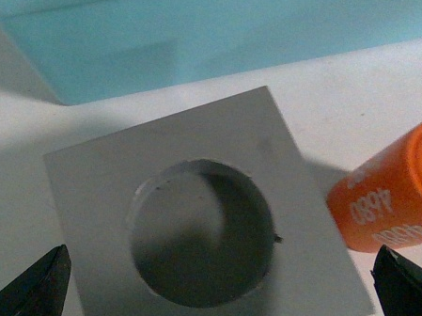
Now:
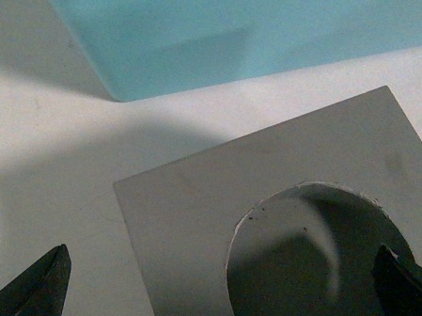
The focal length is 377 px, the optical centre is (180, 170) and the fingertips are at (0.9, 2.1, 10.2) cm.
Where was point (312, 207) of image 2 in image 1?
[206, 180]
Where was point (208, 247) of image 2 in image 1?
[117, 208]
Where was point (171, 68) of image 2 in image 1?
[109, 75]
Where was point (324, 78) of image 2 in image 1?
[246, 83]
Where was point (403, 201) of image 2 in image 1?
[269, 174]
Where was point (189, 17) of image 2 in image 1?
[117, 33]
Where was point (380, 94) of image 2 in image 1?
[258, 92]
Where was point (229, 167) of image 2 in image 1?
[136, 145]
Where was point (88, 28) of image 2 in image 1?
[31, 43]
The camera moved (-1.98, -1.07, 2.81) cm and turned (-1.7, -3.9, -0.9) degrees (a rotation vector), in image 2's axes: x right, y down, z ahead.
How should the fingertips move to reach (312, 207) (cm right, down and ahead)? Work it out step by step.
Same point in image 1: (206, 180)
Lens distortion: small
Without the rotation = (206, 180) rotated by (1.7, 3.9, 0.9) degrees = (232, 169)
Parallax in x = 232 - 312 = -80 px
Pixels from centre = 232 - 180 = 52 px
Depth = (focal length × move right - pixels from centre × move ahead) / parallax = (377 × (-1.98) - 52 × 2.81) / (-80) = (-746.46 - 146.12) / (-80) = -892.58 / (-80) = 11.2 cm
Right of the camera = (x - centre x) × depth / focal length = (312 - 180) × 11.2 / 377 = 3.9 cm
Down from the camera = (y - centre y) × depth / focal length = (207 - 170) × 11.2 / 377 = 1.1 cm
From the fingertips = (right, down, depth) - fingertips = (3.9, 1.1, 11.2) - (0.9, 2.1, 10.2) = (3.0, -1.0, 1.0) cm
Between the fingers? maybe
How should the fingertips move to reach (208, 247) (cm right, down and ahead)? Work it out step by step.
Same point in image 1: (117, 208)
Lens distortion: small
Without the rotation = (117, 208) rotated by (1.7, 3.9, 0.9) degrees = (143, 196)
Parallax in x = 143 - 208 = -65 px
Pixels from centre = 143 - 180 = -37 px
Depth = (focal length × move right - pixels from centre × move ahead) / parallax = (377 × (-1.98) - (-37) × 2.81) / (-65) = (-746.46 - (-103.97)) / (-65) = -642.49 / (-65) = 9.9 cm
Right of the camera = (x - centre x) × depth / focal length = (208 - 180) × 9.9 / 377 = 0.7 cm
Down from the camera = (y - centre y) × depth / focal length = (247 - 170) × 9.9 / 377 = 2.0 cm
From the fingertips = (right, down, depth) - fingertips = (0.7, 2.0, 9.9) - (0.9, 2.1, 10.2) = (-0.2, -0.1, -0.3) cm
Between the fingers? yes
